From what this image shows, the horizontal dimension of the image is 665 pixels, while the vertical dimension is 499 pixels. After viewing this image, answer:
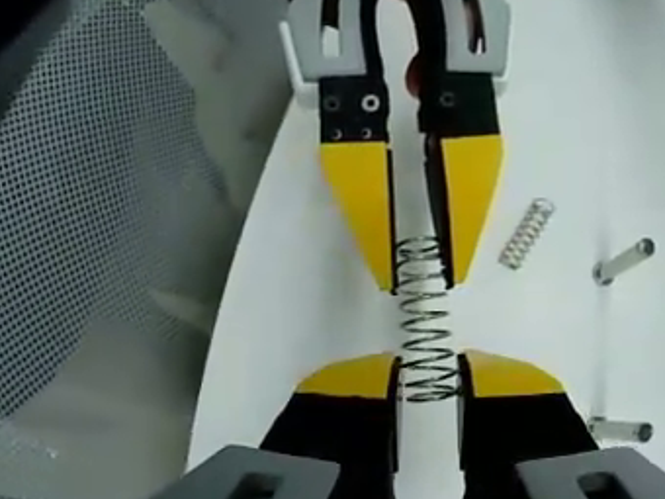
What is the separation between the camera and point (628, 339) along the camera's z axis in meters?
0.220

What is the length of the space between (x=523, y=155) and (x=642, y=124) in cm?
13.0

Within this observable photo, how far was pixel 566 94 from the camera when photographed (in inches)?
11.36

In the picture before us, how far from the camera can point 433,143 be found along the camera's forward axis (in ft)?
0.422

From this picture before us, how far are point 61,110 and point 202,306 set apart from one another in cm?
17.4

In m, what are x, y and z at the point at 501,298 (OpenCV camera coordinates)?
(0.103, 0.033, 0.242)

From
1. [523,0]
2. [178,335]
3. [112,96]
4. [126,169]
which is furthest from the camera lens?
[523,0]

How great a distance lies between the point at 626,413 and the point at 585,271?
10.4cm

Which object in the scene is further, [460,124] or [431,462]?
[431,462]

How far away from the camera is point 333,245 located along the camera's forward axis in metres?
0.267

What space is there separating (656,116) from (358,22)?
318 millimetres

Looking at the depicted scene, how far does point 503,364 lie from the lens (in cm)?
10.2

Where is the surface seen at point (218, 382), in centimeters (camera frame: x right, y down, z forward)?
(-7.3, 8.4, 24.5)

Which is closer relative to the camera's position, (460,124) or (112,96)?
(460,124)

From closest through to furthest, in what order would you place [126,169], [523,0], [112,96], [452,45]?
[452,45]
[112,96]
[126,169]
[523,0]

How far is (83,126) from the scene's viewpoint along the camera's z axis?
0.203 m

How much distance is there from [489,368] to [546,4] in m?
0.402

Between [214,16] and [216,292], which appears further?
[216,292]

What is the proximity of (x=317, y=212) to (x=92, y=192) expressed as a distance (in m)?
0.147

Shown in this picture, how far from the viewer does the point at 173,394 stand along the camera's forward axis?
0.284 m

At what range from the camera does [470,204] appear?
0.128 m

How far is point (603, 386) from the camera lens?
0.699 ft

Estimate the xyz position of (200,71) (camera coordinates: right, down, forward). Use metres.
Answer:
(-0.098, -0.119, 0.263)
